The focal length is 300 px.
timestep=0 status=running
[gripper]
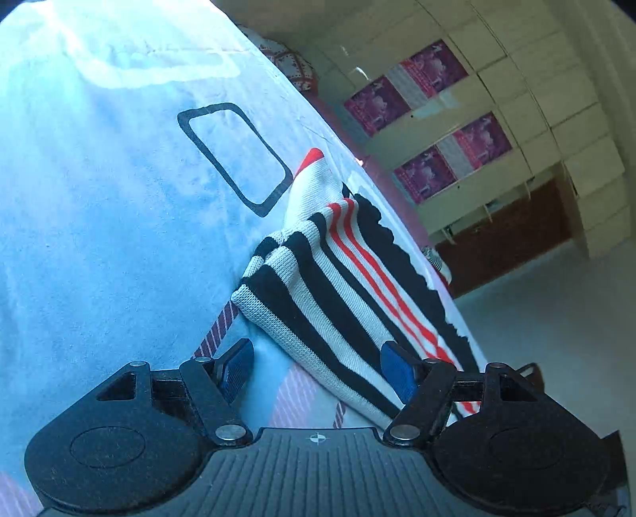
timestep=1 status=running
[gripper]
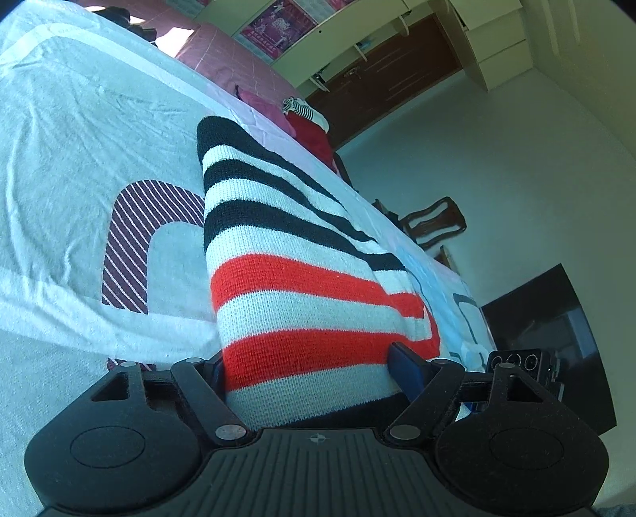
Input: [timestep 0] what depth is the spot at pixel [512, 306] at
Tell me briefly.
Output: Looks like 3.01 m.
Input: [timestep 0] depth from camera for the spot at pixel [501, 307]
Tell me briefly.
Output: I'd estimate 3.13 m.
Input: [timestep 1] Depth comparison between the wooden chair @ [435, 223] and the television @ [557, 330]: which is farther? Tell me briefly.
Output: That's the wooden chair.
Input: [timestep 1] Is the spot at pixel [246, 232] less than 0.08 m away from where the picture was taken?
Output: no
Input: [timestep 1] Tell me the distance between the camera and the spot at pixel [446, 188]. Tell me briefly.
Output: Close to 2.62 m.
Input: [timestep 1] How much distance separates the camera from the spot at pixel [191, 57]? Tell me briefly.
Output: The spot at pixel [191, 57] sits about 0.80 m away.
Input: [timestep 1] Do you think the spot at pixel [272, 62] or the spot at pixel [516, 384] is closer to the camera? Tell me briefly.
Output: The spot at pixel [516, 384], I think.
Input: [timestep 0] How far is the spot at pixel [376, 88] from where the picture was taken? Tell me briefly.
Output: About 2.18 m.
